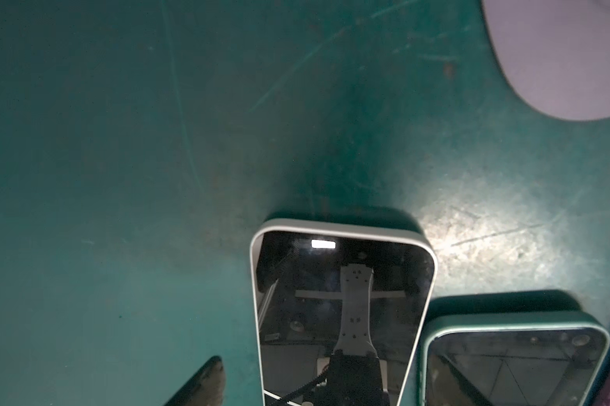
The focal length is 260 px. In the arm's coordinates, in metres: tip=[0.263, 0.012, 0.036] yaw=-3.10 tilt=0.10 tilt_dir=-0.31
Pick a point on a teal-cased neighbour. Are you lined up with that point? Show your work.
Teal-cased neighbour: at (515, 364)
Going straight down, the gripper lands at: (328, 319)
Gap right in the picture ≈ 0.085 m
Gap up in the picture ≈ -0.019 m
Picture right, in the arm's axes = (cos(yaw), sin(yaw)) = (cos(-3.10), sin(-3.10)) = (-0.999, -0.042)
Picture up, in the arm's axes = (-sin(yaw), cos(yaw)) = (0.042, -0.999)
Move = gap right × picture right + gap up × picture up = 0.085 × (-0.999, -0.042) + (-0.019) × (0.042, -0.999) = (-0.086, 0.015) m
New position = tip + move = (0.263, 0.012) + (-0.086, 0.015) = (0.177, 0.027) m
Distance to move = √((-0.086)² + 0.015²) = 0.087 m
Lined up (within 0.02 m)? 0.087 ≥ 0.02, so no
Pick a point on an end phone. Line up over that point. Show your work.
End phone: at (340, 335)
Going straight down, the gripper lands at: (328, 319)
Gap right in the picture ≈ 0.006 m
Gap up in the picture ≈ -0.008 m
Picture right, in the arm's axes = (cos(yaw), sin(yaw)) = (cos(-3.10), sin(-3.10)) = (-0.999, -0.042)
Picture up, in the arm's axes = (-sin(yaw), cos(yaw)) = (0.042, -0.999)
Move = gap right × picture right + gap up × picture up = 0.006 × (-0.999, -0.042) + (-0.008) × (0.042, -0.999) = (-0.006, 0.008) m
New position = tip + move = (0.263, 0.012) + (-0.006, 0.008) = (0.257, 0.020) m
Distance to move = √((-0.006)² + 0.008²) = 0.010 m
Lined up to begin with (within 0.02 m)? 0.010 < 0.02, so yes
